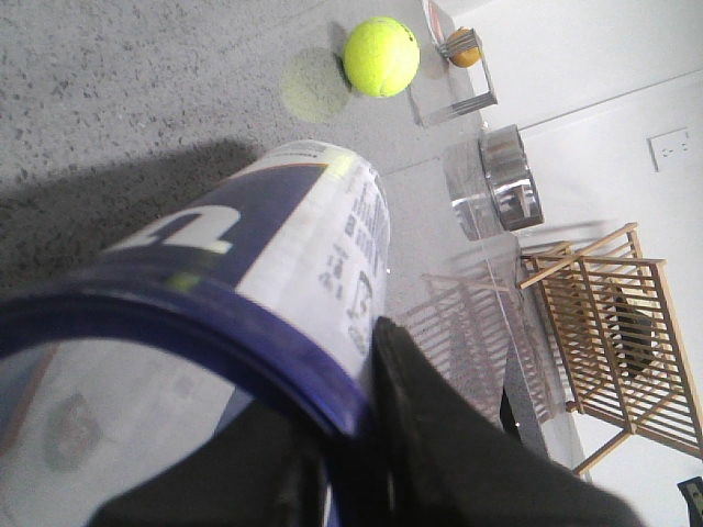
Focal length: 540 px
I want to know how far the spot at pixel 559,199 is from the camera. Answer in inches. Reply in plain English. Close to 50.1 in.
Is it the spot at pixel 130,33 or the spot at pixel 180,300 that's closer to the camera? Reply in plain English. Should be the spot at pixel 180,300.
distance from camera to the spot at pixel 233,366? Answer in inches. Reply in plain English. The depth is 3.3 in.
Camera distance of the spot at pixel 401,426? Answer in inches. Reply in plain English. Looks like 3.1 in.
Find the distance between the spot at pixel 180,300 and the spot at pixel 559,199. Answer in inches. Reply in plain English. About 51.2 in.
distance from camera to the spot at pixel 476,438? Answer in inches. Reply in plain English. Its depth is about 2.9 in.
